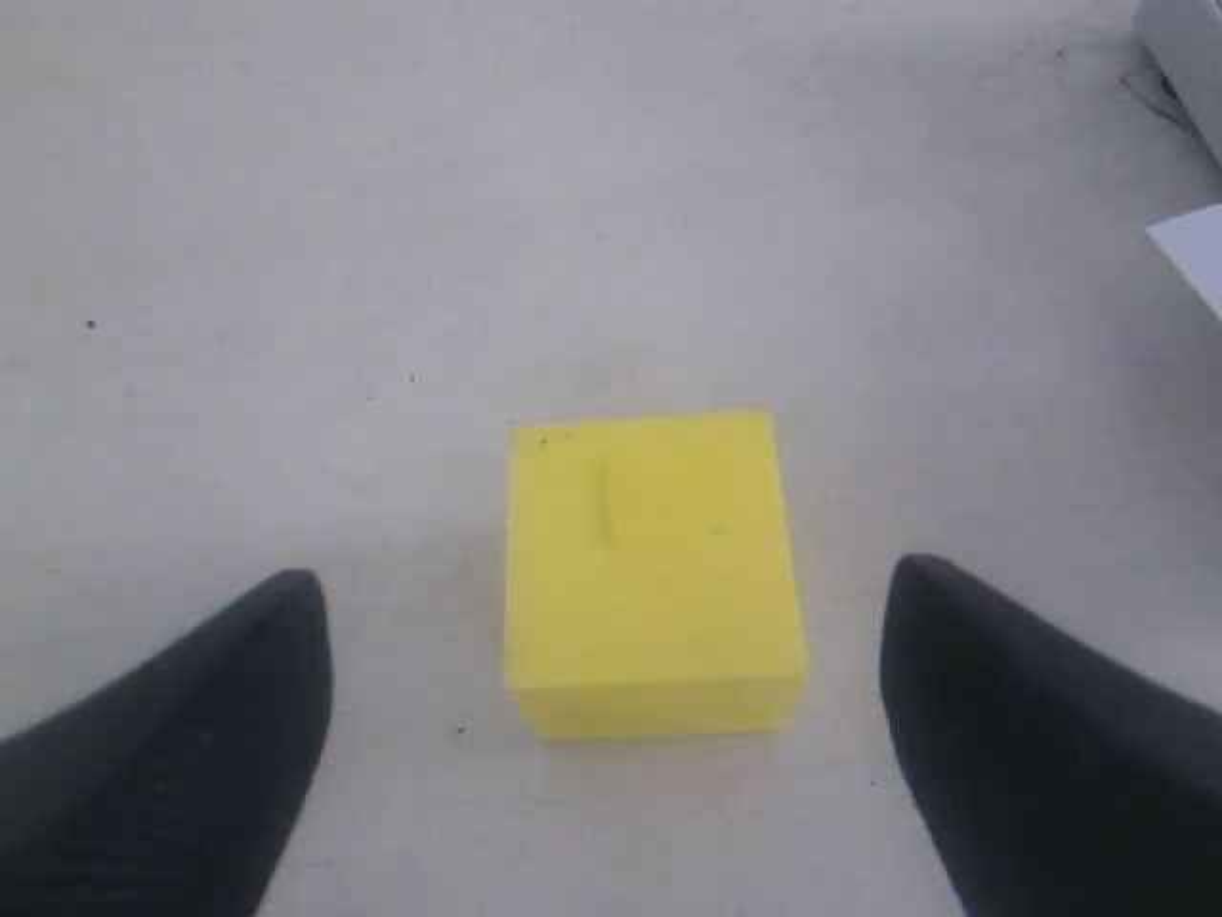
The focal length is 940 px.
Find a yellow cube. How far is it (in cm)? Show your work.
Location: (655, 619)
Edges: (506, 587), (792, 568)
Span in pixels = √((792 − 506)² + (587 − 568)²) = 287 px
Actual span ≈ 5.8 cm
Distance from the camera = focal length × actual span / span in pixels = 940 × 5.8 / 287 = 19.0 cm
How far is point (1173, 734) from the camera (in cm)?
7.9
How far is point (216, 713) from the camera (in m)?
0.086
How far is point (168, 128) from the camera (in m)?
0.358
